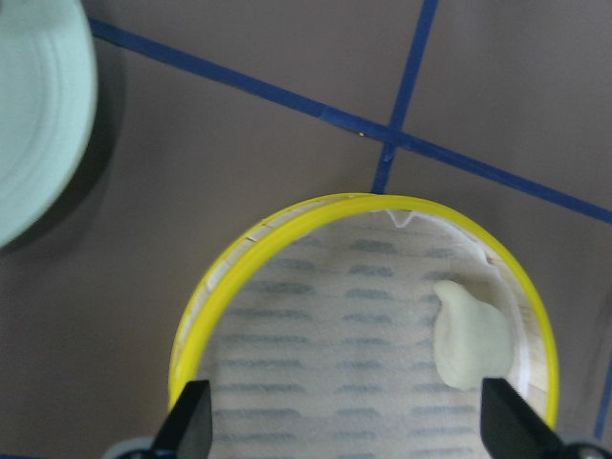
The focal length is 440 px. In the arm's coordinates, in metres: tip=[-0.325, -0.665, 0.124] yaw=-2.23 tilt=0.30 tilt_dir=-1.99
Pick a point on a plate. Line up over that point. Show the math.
Plate: at (48, 57)
Where the gripper would land: (279, 323)
Error right in the picture ≈ -0.117 m
Error up in the picture ≈ 0.143 m
Picture right, in the arm's axes = (cos(yaw), sin(yaw)) = (cos(-2.23), sin(-2.23)) = (-0.612, -0.790)
Picture up, in the arm's axes = (-sin(yaw), cos(yaw)) = (0.790, -0.612)
Move = error right × picture right + error up × picture up = -0.117 × (-0.612, -0.790) + 0.143 × (0.790, -0.612) = (0.185, 0.005) m
Target = tip + move = (-0.325, -0.665) + (0.185, 0.005) = (-0.140, -0.660) m
Length of the move = √(0.185² + 0.005²) = 0.185 m
Lined up before the move (within 0.02 m)? 0.185 ≥ 0.02, so no
